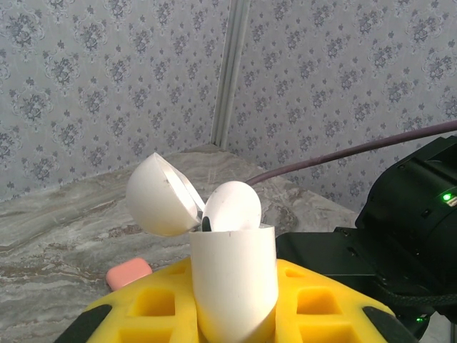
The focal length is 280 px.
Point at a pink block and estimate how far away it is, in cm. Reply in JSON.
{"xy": [128, 273], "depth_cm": 39.9}
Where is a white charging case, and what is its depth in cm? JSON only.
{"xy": [233, 282], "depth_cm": 6.1}
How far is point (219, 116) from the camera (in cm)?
96.2
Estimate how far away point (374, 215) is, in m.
0.172
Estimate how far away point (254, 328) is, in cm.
6.2
